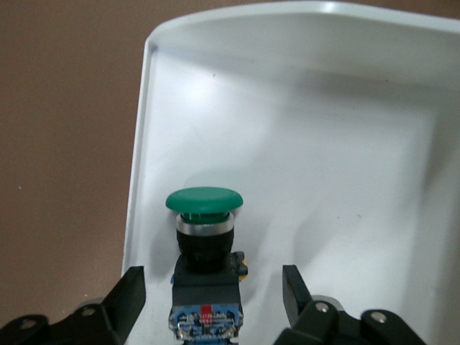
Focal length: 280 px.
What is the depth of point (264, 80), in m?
0.17
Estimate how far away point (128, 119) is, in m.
0.24
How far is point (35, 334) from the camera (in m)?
0.10
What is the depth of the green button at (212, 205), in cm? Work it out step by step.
True size ≈ 3.8 cm
Endpoints: (166, 205), (241, 205)
Size in pixels = 241 - 166 = 75 px
Depth = focal length × true size / size in pixels = 280 × 3.8 / 75 = 14.2 cm
